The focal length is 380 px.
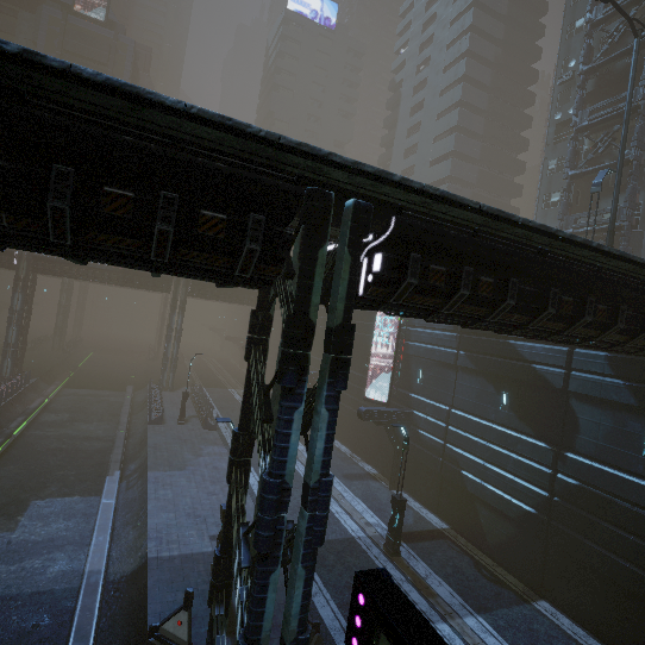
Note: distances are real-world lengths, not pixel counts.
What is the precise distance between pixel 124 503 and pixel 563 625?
19.4m

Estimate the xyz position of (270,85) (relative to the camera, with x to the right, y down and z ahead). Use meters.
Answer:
(-9.56, -43.42, 68.00)

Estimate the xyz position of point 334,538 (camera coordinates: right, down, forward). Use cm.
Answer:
(52, 974, 1754)

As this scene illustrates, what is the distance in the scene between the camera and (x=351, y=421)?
30573mm

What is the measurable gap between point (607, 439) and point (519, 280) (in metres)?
9.66

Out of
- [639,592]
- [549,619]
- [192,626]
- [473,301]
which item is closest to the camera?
[473,301]

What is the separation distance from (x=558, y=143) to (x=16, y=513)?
44776mm

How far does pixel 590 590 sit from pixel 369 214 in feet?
53.7

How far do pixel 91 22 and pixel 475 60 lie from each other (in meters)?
54.9

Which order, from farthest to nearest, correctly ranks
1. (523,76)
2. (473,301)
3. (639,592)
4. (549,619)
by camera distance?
(523,76)
(549,619)
(639,592)
(473,301)

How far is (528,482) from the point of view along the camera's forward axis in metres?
17.1

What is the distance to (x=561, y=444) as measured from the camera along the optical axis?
1614 cm

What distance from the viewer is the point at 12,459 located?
21.8 m

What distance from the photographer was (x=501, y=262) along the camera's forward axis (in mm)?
8196

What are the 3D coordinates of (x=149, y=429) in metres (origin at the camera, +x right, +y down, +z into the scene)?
(-12.67, 7.72, 27.43)

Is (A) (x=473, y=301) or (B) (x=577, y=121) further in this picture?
(B) (x=577, y=121)

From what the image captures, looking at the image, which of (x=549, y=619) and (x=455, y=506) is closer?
(x=549, y=619)

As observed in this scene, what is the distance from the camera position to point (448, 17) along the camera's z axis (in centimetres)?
4863

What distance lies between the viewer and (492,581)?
16441 millimetres

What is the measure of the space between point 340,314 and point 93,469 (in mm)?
22376

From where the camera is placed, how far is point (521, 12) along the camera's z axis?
1880 inches

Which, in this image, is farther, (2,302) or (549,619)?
(2,302)

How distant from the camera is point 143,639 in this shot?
1103 centimetres
